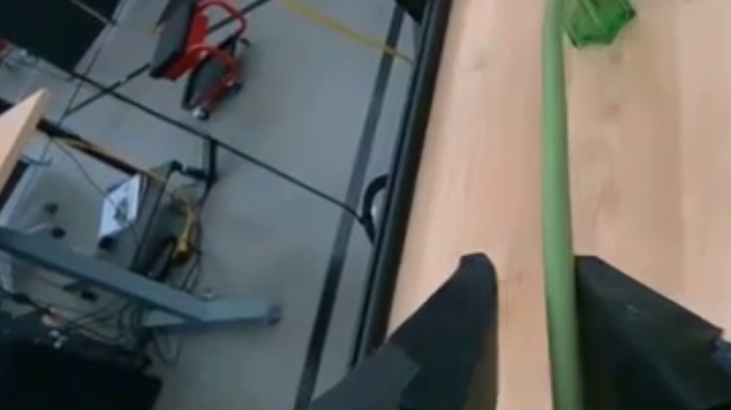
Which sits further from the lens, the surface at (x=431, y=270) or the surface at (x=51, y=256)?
surface at (x=51, y=256)
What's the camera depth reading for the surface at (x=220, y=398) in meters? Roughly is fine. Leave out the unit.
2.3
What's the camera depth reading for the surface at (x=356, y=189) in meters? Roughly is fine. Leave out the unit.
2.3
